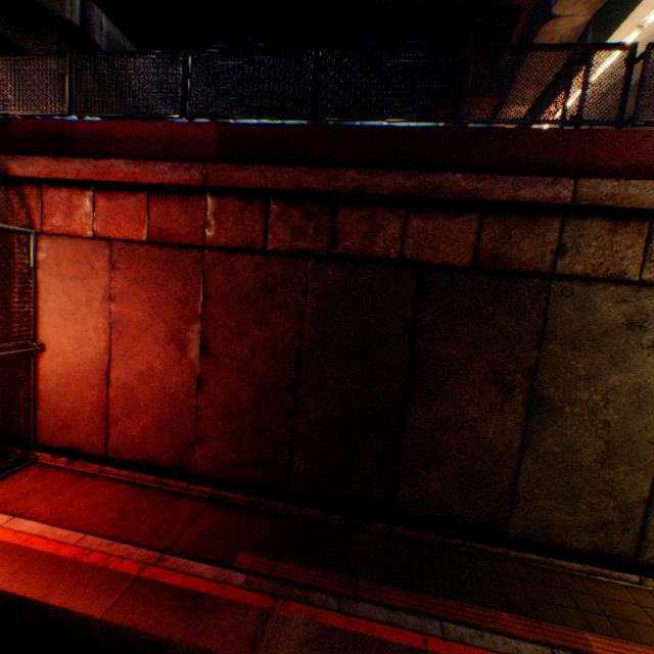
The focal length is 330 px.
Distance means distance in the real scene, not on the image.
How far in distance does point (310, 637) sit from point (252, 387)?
3.71m

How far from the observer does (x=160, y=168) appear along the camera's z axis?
599 centimetres

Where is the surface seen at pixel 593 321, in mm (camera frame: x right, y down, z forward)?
(4255, -90, 5227)

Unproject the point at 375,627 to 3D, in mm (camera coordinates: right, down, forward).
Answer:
(631, 3915, 4254)

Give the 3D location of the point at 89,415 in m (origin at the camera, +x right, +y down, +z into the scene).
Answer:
(-5.10, 1.90, 7.02)

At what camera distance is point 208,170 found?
19.2 ft

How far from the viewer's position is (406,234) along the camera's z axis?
5547 mm

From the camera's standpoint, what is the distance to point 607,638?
4.40 m

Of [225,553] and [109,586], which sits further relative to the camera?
[225,553]

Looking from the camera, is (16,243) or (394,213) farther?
(16,243)

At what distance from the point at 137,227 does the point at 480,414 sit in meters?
7.26

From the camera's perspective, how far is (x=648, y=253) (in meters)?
4.98

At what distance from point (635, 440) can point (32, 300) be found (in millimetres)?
11649

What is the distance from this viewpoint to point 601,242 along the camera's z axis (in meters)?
5.07

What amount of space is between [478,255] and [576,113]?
2.66m

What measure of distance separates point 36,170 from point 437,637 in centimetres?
1030

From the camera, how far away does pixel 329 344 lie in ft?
19.6

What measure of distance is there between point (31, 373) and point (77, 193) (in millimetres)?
4022

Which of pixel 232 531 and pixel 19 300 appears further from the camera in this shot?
pixel 19 300

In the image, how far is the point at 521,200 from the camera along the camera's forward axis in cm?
505

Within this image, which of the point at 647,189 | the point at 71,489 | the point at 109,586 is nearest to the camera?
the point at 109,586

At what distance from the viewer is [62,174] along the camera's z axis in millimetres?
6336

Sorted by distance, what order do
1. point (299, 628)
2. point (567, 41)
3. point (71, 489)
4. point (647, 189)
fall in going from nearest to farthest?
point (299, 628)
point (647, 189)
point (71, 489)
point (567, 41)
